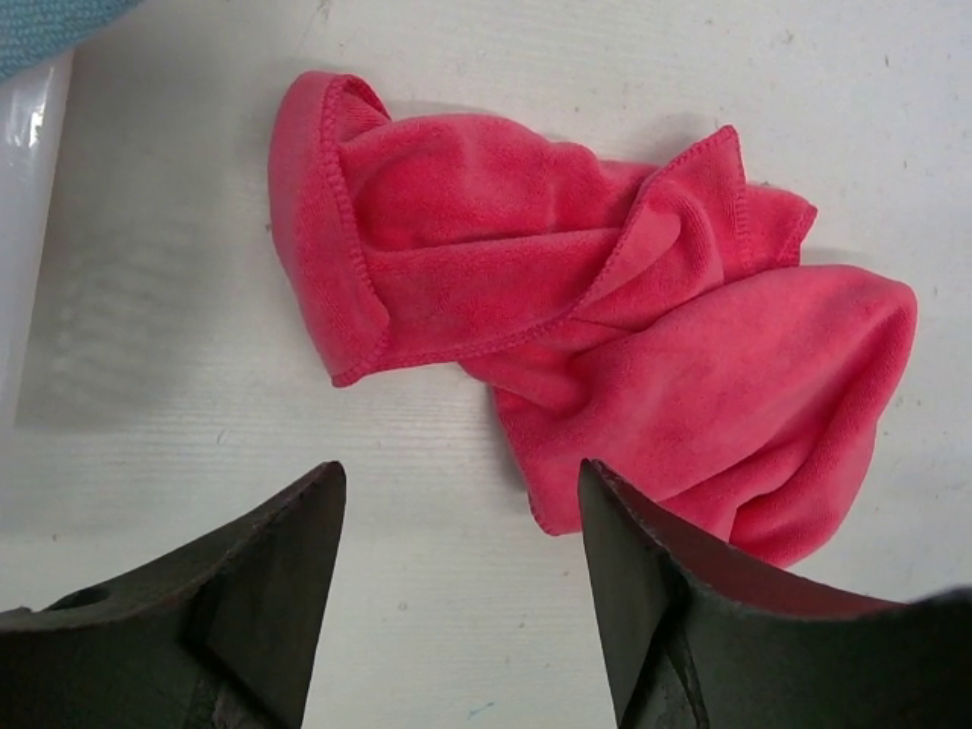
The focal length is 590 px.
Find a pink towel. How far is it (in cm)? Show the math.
Position in the image: (643, 327)
Endpoints: (552, 532), (603, 161)
Span in the image = √((603 − 552)² + (532 − 161)²) = 374 px
Real span ≈ 16.5 cm
Depth = focal length × real span ÷ span in the image = 590 × 16.5 ÷ 374 = 26.0 cm
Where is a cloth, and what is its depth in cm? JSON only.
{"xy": [66, 26], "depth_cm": 11.9}
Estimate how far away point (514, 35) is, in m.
0.249
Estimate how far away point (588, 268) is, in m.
0.252
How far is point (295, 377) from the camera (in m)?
0.256
